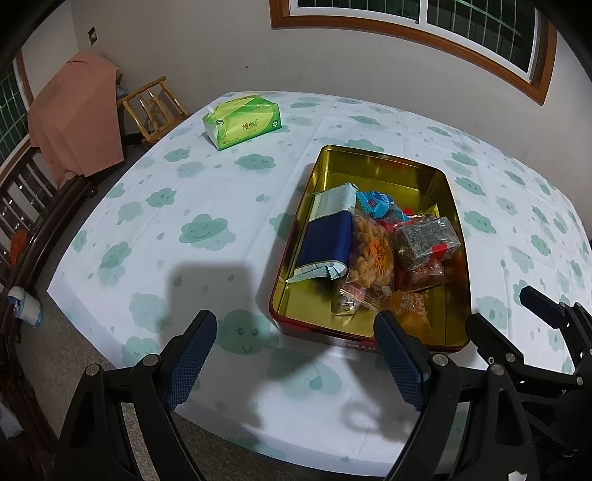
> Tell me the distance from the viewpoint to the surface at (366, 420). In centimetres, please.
15.1 centimetres.
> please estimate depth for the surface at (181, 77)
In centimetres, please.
Around 109.0 centimetres.
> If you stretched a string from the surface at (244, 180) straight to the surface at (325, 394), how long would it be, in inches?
The distance is about 11.4 inches.
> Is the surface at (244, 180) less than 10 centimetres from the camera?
No
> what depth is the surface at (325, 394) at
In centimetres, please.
16.8 centimetres from the camera.
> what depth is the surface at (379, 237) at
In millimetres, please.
Close to 194 millimetres.
